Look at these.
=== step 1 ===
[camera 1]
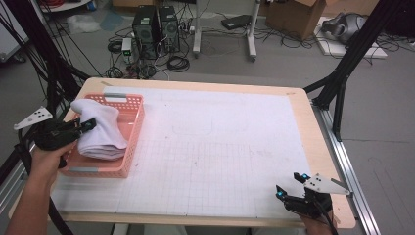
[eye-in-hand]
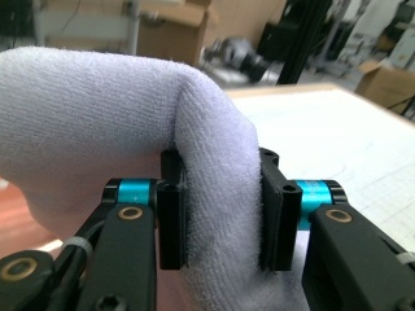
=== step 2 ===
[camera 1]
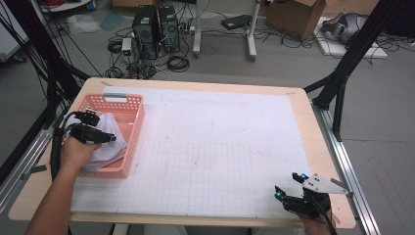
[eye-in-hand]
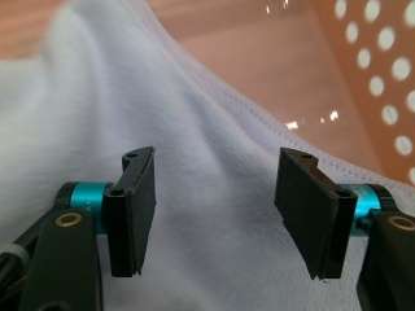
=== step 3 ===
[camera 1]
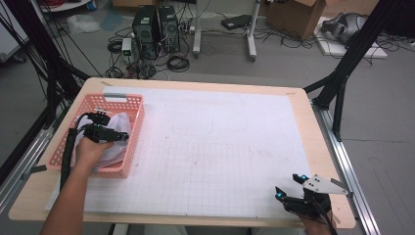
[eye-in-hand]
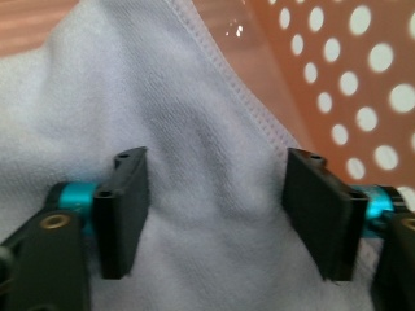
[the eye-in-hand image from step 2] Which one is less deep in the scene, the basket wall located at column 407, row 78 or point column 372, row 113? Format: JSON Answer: {"estimate": "basket wall located at column 407, row 78"}
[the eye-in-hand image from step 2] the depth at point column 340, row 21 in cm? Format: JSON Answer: {"estimate_cm": 15.6}
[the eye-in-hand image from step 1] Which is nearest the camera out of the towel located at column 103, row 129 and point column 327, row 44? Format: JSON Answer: {"estimate": "towel located at column 103, row 129"}
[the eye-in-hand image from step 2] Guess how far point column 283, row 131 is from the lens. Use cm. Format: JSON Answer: {"estimate_cm": 14.9}
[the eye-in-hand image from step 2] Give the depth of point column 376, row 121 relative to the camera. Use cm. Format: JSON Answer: {"estimate_cm": 14.9}
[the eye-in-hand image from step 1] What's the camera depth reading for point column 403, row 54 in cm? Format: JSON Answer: {"estimate_cm": 357.6}
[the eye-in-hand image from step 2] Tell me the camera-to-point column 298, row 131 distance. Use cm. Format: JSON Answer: {"estimate_cm": 15.7}
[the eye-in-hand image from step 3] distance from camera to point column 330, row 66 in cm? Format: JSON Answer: {"estimate_cm": 12.2}
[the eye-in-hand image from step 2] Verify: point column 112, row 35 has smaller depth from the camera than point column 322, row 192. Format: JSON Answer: {"estimate": false}
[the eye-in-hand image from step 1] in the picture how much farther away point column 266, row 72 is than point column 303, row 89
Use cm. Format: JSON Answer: {"estimate_cm": 218.7}
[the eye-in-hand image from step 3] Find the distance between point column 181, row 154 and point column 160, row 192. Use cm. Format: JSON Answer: {"estimate_cm": 1.7}
